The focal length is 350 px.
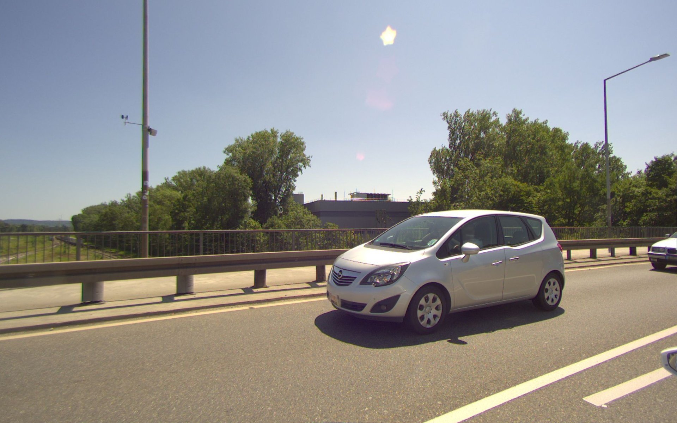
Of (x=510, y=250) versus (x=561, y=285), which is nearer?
(x=510, y=250)

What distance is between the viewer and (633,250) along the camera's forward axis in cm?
1368

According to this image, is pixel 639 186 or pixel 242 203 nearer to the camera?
pixel 639 186

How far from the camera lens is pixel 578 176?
47496 mm

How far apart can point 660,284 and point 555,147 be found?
7352 centimetres

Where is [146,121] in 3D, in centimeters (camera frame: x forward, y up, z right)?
(834, 214, -467)

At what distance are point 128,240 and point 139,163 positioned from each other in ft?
5.90

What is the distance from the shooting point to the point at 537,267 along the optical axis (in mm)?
5448

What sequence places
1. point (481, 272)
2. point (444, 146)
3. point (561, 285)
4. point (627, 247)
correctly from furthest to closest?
point (444, 146) → point (627, 247) → point (561, 285) → point (481, 272)

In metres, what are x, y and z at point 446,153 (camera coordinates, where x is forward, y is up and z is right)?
(79.88, 13.46, 24.18)

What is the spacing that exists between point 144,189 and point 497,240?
7817 millimetres

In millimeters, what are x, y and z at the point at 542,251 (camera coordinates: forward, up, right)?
(5548, -581, 3223)

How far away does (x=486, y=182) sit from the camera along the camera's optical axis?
5498 cm

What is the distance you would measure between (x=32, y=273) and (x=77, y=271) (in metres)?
0.49

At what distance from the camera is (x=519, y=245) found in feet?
17.5

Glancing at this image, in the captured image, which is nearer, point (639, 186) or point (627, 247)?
point (627, 247)

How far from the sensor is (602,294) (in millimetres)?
6500

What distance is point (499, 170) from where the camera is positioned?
4775 centimetres

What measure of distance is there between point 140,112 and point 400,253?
7239 millimetres

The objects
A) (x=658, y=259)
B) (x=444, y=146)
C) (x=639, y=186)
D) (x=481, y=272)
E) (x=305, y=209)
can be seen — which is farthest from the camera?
(x=444, y=146)

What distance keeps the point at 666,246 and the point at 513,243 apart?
874 centimetres

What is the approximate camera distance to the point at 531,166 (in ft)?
202

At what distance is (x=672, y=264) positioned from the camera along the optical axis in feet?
34.8
